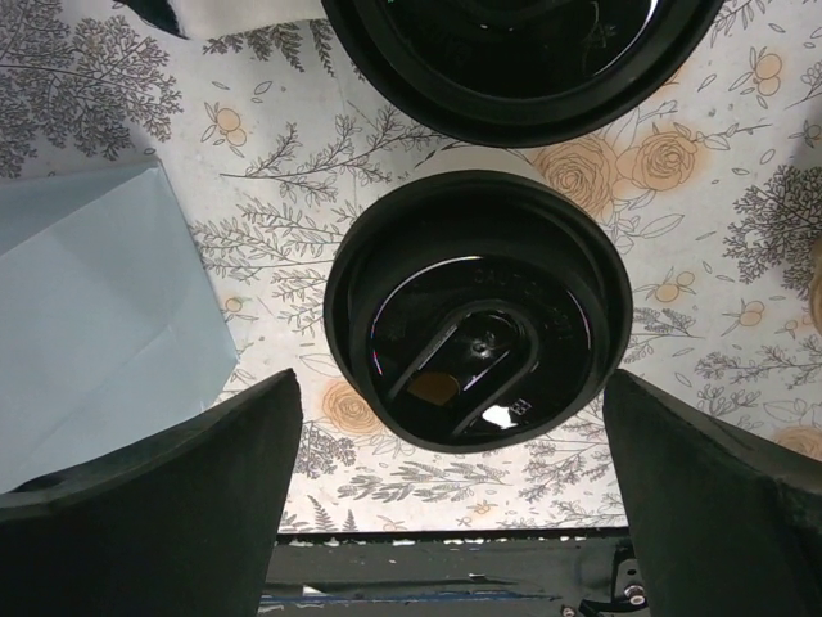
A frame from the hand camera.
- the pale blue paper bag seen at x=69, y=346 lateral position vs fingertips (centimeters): 12.9 to the left
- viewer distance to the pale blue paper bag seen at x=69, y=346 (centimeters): 18.6
